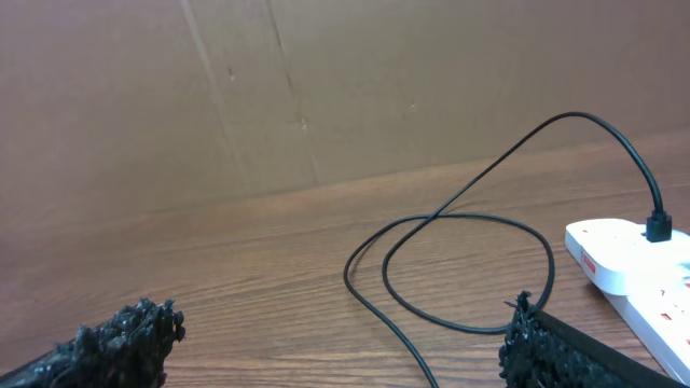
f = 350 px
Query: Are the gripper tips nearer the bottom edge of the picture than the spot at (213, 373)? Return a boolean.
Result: false
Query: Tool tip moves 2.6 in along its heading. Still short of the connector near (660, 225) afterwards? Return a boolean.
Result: true
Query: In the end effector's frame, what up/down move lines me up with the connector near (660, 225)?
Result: down: 2.2 in
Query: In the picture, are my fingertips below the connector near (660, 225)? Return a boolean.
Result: true
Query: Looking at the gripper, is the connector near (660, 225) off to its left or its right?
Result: right
